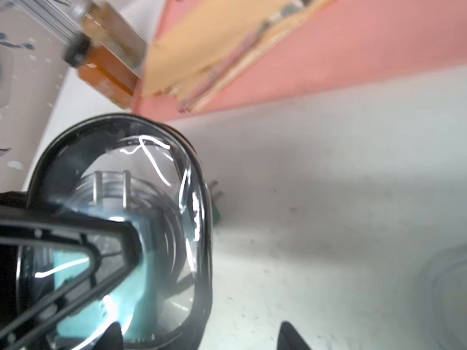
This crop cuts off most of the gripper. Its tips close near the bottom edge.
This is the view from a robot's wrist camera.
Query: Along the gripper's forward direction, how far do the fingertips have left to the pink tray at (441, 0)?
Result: around 172 millimetres
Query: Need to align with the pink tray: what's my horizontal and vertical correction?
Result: right 176 millimetres, then up 108 millimetres
